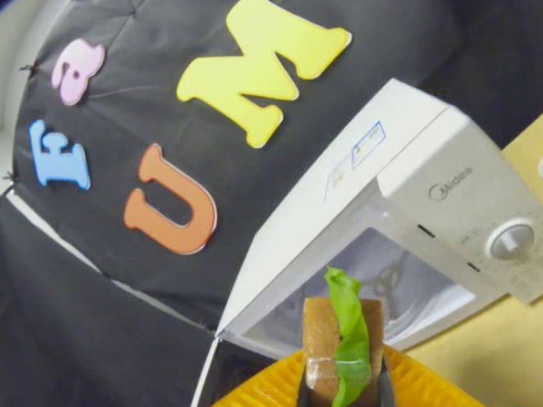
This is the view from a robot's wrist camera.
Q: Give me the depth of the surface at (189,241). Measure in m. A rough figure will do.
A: 0.90
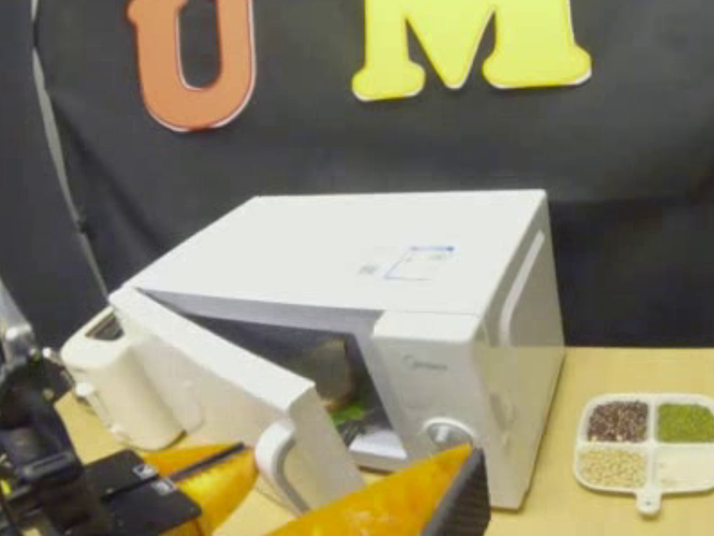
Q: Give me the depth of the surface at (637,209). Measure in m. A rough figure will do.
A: 0.71
